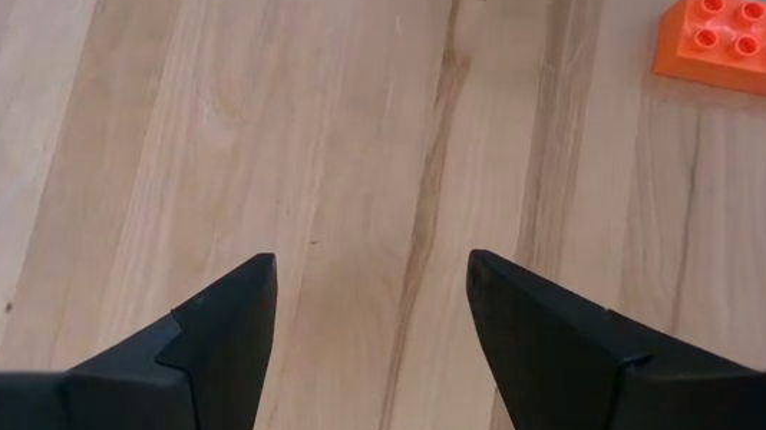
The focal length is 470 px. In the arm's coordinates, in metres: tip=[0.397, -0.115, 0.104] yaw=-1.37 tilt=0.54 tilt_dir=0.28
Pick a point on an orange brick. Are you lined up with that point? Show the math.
Orange brick: at (722, 30)
Where the gripper would land: (363, 281)
Gap right in the picture ≈ 0.155 m
Gap up in the picture ≈ 0.104 m
Picture right, in the arm's axes = (cos(yaw), sin(yaw)) = (cos(-1.37), sin(-1.37)) = (0.199, -0.980)
Picture up, in the arm's axes = (-sin(yaw), cos(yaw)) = (0.980, 0.199)
Move = gap right × picture right + gap up × picture up = 0.155 × (0.199, -0.980) + 0.104 × (0.980, 0.199) = (0.133, -0.131) m
Target = tip + move = (0.397, -0.115) + (0.133, -0.131) = (0.530, -0.246) m
Distance to move = √(0.133² + (-0.131)²) = 0.187 m
Lined up (within 0.02 m)? 0.187 ≥ 0.02, so no
